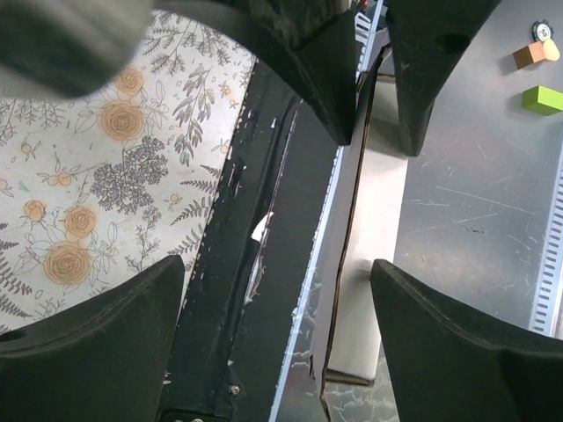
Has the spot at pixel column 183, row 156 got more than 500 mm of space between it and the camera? no
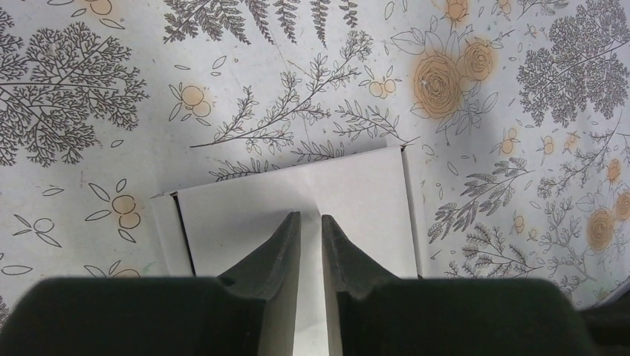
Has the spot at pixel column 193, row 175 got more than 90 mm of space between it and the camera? yes
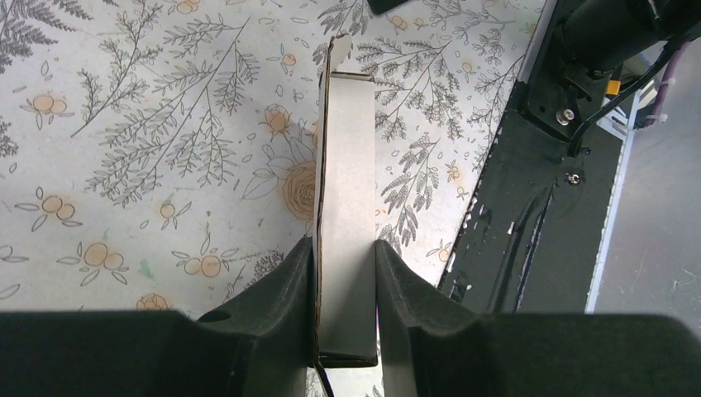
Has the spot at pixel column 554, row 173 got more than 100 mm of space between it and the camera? yes
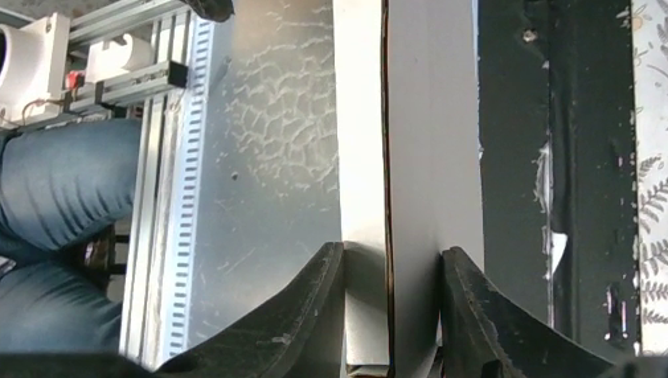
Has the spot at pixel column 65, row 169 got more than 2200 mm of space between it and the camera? no
